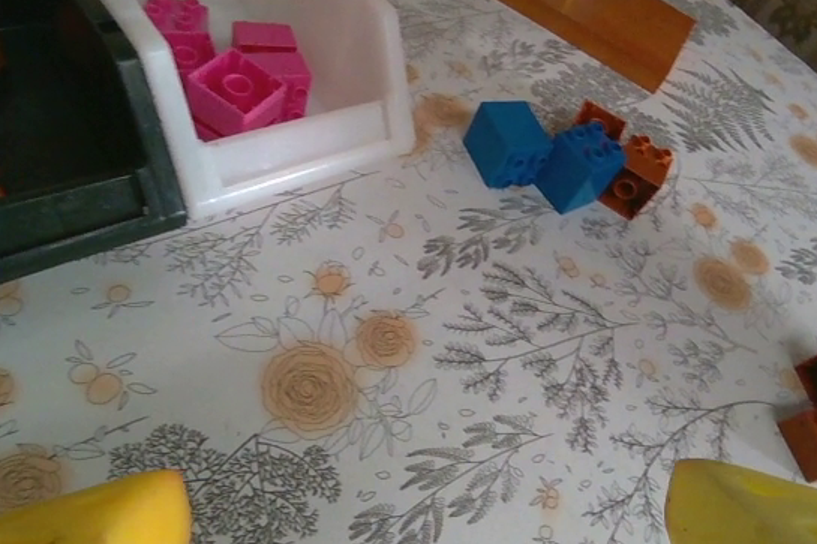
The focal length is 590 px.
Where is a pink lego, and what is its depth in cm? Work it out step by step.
Location: (236, 96)
Opposite edges: (211, 127), (256, 65)
Size in pixels = √((256 − 211)² + (127 − 65)²) = 77 px
True size ≈ 3.7 cm
Distance from the camera = focal length × true size ÷ size in pixels = 590 × 3.7 ÷ 77 = 28.4 cm
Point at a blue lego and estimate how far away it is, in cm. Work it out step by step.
Location: (508, 146)
Opposite edges: (486, 102), (530, 182)
Size in pixels = √((530 − 486)² + (182 − 102)²) = 91 px
True size ≈ 5.3 cm
Distance from the camera = focal length × true size ÷ size in pixels = 590 × 5.3 ÷ 91 = 34.4 cm
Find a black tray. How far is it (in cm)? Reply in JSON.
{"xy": [69, 122], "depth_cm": 27.7}
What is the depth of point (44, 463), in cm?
20.0
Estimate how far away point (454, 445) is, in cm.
24.7
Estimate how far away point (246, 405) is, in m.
0.232
